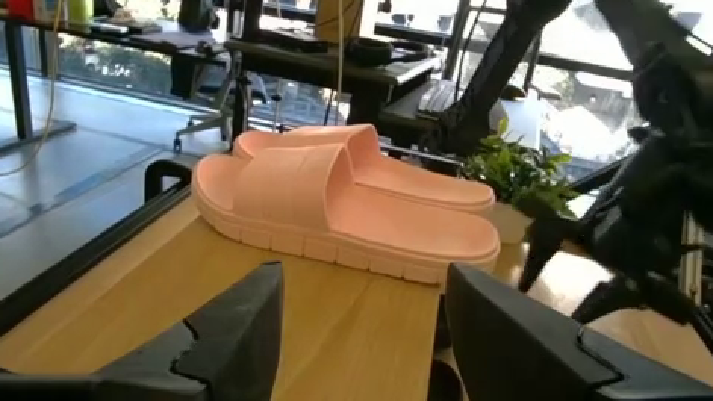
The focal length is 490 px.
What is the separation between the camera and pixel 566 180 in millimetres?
770

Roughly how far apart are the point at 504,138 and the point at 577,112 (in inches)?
92.03

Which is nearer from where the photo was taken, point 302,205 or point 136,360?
point 136,360

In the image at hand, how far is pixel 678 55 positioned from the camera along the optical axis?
1.494ft

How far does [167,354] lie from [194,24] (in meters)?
2.59

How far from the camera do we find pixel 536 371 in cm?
7.0

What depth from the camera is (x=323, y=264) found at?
0.35 metres

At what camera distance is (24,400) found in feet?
0.11

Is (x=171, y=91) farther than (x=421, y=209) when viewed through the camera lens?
Yes

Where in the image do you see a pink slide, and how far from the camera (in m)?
(348, 208), 0.377 m

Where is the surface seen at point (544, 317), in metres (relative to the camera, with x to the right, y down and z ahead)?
(0.029, 0.018, 0.079)

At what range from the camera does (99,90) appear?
3.28 meters

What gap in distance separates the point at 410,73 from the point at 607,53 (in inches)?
82.41

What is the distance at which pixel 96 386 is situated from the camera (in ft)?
0.11

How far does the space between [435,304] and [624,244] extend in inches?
8.80

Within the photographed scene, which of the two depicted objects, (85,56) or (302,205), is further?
(85,56)

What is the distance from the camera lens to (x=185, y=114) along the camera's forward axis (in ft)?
10.63

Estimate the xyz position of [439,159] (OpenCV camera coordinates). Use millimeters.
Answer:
(131, -66, 796)
